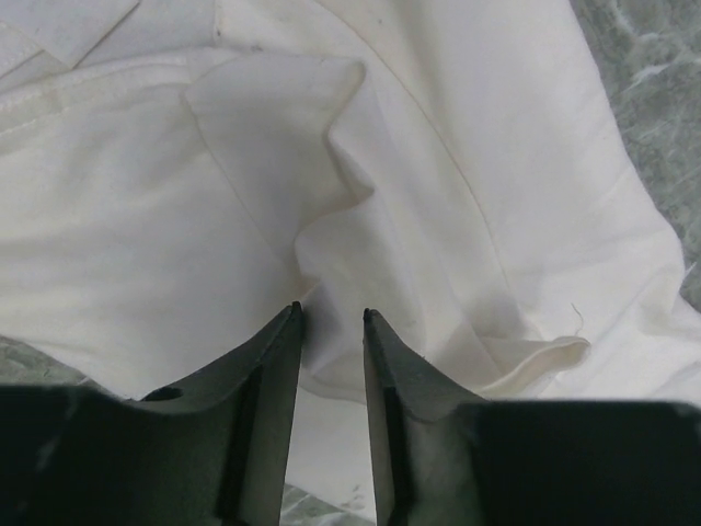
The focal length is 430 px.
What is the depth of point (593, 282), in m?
0.238
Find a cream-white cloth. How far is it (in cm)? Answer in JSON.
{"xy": [412, 159], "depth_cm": 17.3}
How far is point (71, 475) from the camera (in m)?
0.038
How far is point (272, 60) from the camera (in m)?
0.145
